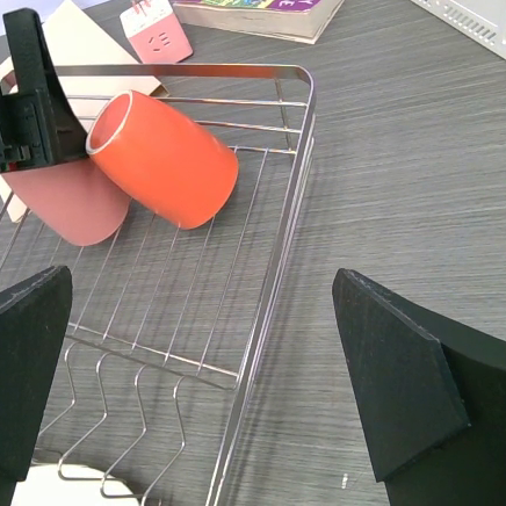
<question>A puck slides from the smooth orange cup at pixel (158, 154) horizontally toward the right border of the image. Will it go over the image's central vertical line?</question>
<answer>yes</answer>
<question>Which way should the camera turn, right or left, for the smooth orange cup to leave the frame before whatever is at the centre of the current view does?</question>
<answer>right</answer>
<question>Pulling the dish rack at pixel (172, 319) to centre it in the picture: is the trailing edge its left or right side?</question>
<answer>left</answer>
